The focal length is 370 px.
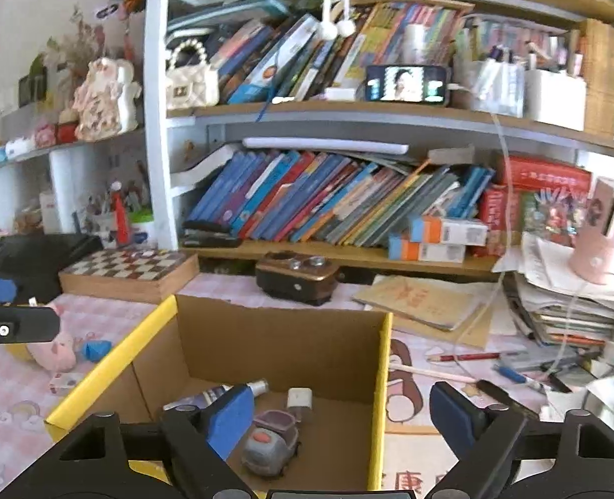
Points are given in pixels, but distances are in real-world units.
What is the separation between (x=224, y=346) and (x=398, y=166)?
475 mm

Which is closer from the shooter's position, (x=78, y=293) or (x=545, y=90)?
(x=545, y=90)

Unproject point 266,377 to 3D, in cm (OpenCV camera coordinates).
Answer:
(-4.7, 14.1, 39.9)

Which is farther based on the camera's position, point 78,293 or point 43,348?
point 78,293

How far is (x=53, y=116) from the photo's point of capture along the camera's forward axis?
0.821m

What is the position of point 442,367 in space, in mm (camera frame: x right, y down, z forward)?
(172, 147, 436)

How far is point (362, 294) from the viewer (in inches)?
24.64

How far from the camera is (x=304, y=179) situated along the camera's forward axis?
739 millimetres

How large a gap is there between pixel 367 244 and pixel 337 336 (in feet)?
1.343

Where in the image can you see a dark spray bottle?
(211,396)

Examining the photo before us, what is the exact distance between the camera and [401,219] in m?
0.719

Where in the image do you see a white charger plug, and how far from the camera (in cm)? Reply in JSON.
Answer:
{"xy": [301, 398], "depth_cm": 35.6}

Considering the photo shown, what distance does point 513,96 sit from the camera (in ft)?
1.717

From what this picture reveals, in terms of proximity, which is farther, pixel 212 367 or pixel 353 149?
pixel 353 149

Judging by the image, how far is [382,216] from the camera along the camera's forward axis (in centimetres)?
72.5

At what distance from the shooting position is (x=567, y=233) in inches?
23.20

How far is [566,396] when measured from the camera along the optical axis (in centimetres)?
33.0

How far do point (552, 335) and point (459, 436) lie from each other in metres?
0.471

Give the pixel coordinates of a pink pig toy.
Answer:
(59, 343)

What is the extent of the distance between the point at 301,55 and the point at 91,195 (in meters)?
0.743
